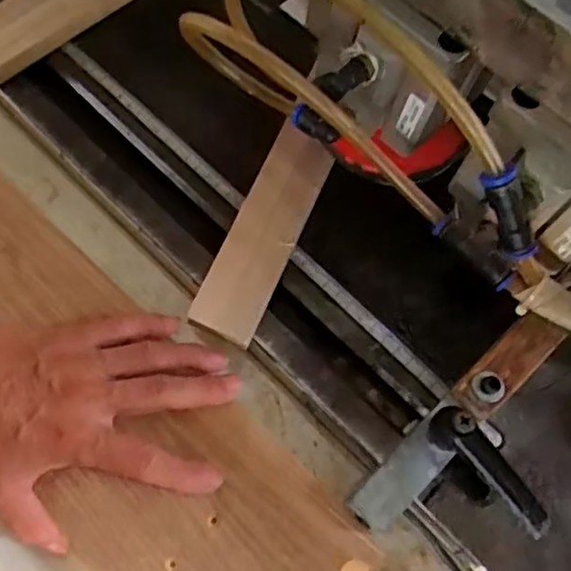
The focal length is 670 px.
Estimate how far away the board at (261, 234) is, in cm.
41.6
